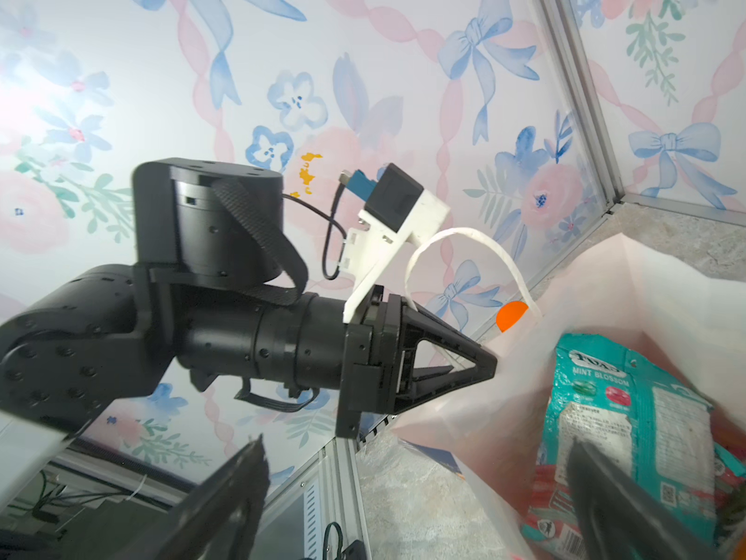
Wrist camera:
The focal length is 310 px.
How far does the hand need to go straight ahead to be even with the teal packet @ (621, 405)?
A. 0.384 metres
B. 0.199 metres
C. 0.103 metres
C. 0.103 metres
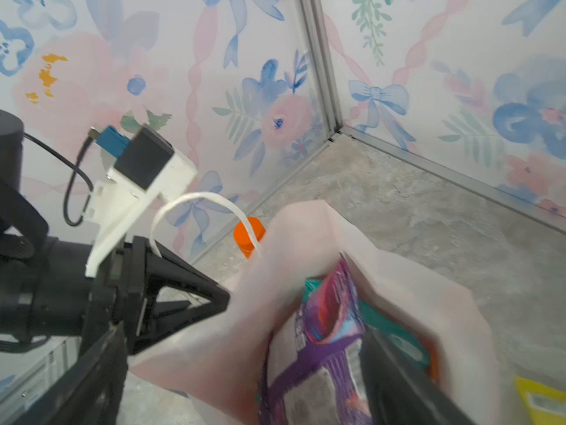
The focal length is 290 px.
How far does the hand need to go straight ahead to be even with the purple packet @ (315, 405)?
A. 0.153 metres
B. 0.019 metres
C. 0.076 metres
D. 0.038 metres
C. 0.076 metres
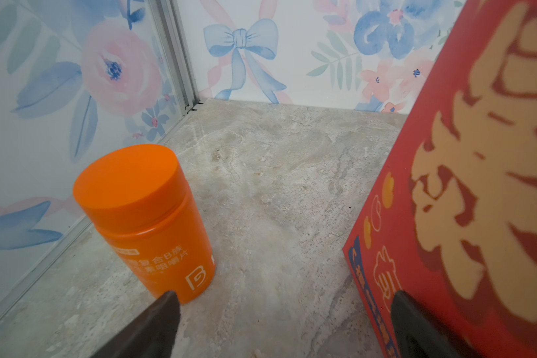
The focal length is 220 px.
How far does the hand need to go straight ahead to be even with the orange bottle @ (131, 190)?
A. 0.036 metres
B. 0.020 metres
A. 0.036 metres
